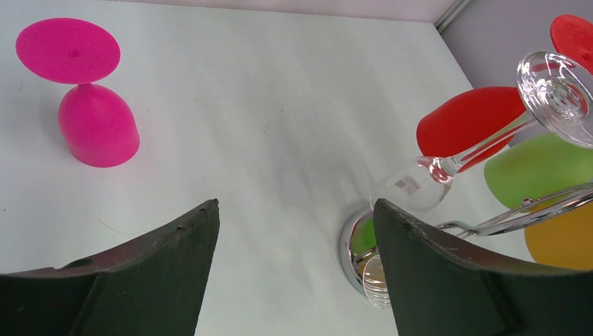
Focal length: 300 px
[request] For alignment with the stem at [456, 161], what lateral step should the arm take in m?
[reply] right: 0.172 m
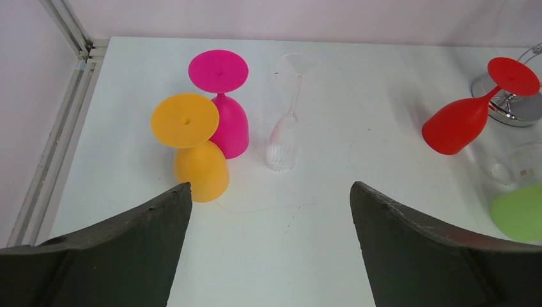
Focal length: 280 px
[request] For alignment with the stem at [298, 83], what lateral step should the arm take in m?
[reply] right: 0.031 m
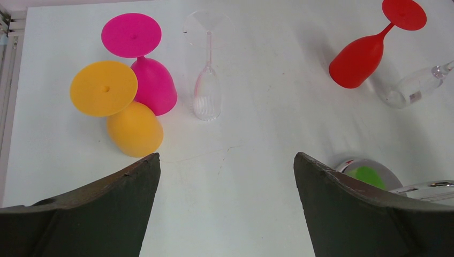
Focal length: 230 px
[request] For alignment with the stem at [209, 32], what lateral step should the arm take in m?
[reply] left: 0.021 m
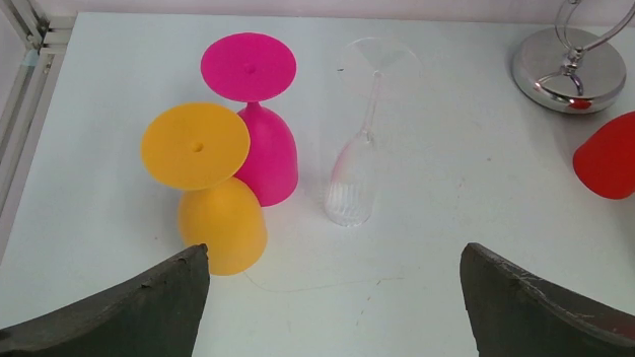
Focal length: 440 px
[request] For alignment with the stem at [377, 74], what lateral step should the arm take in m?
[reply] right: 0.030 m
